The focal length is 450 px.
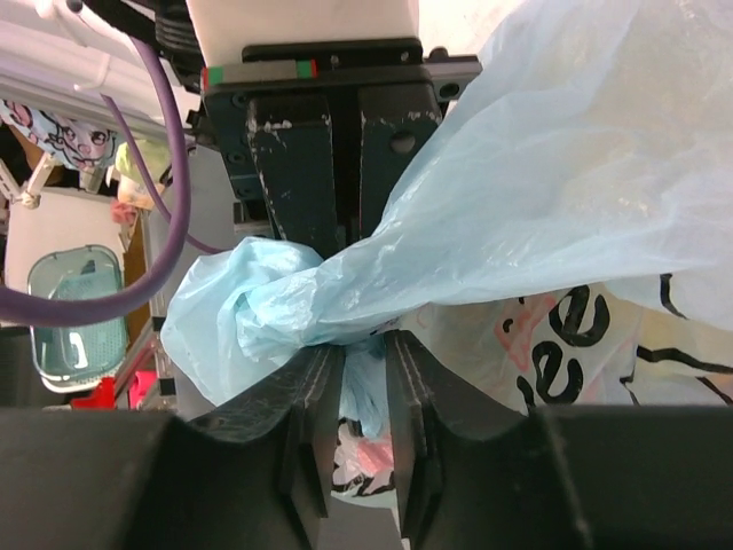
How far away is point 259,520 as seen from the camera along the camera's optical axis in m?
0.060

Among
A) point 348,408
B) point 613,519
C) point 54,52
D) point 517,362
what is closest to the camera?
point 613,519

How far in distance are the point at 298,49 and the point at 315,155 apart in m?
0.027

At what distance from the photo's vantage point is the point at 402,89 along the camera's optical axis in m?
0.112

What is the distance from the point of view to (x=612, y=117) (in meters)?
0.126

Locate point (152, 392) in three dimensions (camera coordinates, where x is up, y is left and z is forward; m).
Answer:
(-0.204, 0.363, 0.769)

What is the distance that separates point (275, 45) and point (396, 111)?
0.035 meters

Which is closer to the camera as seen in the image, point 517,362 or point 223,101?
point 223,101

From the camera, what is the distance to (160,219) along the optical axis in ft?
2.988

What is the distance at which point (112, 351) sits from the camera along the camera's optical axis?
1.285m

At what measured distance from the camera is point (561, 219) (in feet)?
0.378

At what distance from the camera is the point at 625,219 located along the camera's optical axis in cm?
11.0

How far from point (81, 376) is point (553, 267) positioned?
1478 millimetres

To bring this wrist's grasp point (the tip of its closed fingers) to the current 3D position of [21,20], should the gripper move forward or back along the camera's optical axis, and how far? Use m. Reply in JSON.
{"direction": "forward", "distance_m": 0.179}

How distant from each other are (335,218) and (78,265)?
5.161ft

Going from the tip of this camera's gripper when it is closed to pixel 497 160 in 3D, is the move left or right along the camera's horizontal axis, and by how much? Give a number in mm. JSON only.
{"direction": "right", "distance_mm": 38}

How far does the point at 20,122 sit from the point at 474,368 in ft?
2.678

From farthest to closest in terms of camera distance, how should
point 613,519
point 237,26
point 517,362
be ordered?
point 517,362 → point 237,26 → point 613,519

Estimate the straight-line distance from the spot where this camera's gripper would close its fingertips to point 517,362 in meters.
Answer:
0.061

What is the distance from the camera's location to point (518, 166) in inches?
4.69

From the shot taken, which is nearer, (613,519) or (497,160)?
(613,519)

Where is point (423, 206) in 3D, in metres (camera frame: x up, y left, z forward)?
(0.017, -0.015, 0.115)

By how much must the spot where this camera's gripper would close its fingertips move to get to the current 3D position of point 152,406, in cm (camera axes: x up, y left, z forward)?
(-21.3, 36.6, 63.2)

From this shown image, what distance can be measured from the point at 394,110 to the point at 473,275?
4.6 centimetres

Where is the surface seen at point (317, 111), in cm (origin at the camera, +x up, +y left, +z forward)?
(3.8, 1.1, 10.6)

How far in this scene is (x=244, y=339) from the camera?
5.22 inches

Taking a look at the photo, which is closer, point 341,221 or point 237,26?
point 237,26
